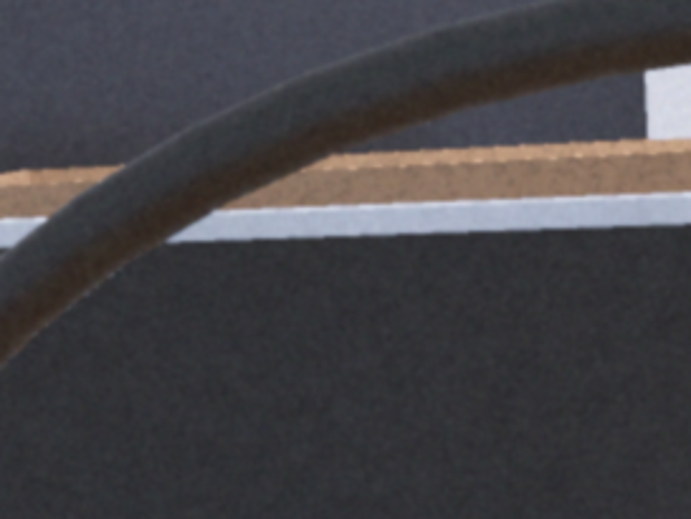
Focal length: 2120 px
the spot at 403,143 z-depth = 4.7 ft
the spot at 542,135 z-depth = 4.7 ft
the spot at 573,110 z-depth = 4.7 ft
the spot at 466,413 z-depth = 2.1 ft
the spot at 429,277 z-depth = 2.1 ft
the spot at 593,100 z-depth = 4.7 ft
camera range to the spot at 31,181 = 3.3 ft
